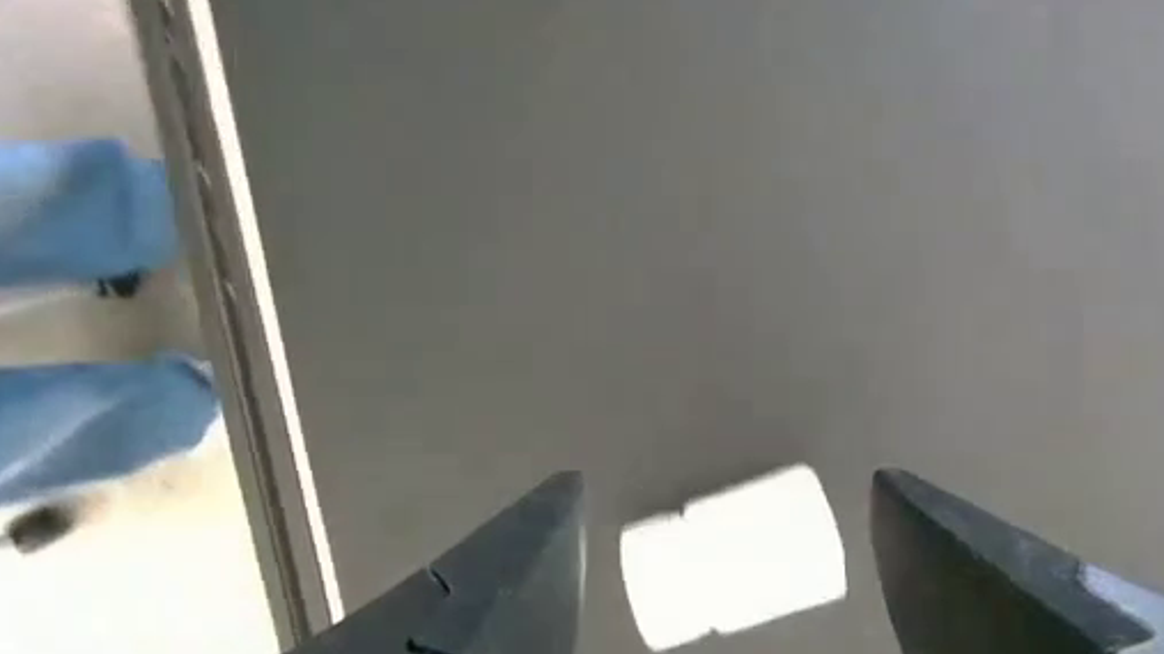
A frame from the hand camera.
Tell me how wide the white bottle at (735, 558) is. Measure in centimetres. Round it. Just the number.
4
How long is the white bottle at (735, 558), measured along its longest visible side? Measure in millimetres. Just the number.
66
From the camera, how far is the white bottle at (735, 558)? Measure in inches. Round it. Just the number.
9
